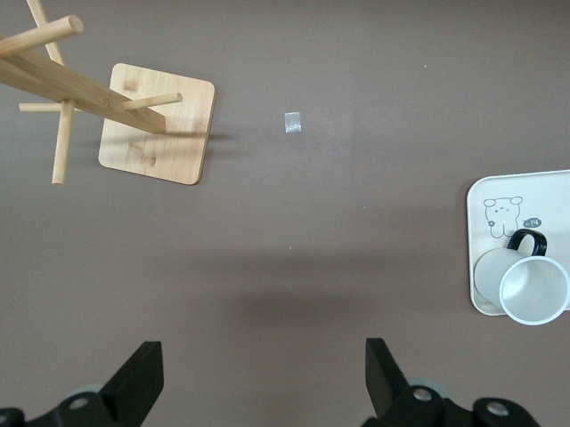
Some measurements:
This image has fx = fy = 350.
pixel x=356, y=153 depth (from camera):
531 millimeters.
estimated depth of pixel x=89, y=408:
101 millimeters.
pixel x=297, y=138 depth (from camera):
531 millimeters.
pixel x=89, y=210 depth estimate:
552 millimeters.
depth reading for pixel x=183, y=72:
528 millimeters.
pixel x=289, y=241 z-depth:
546 millimeters.
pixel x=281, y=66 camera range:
522 millimeters.
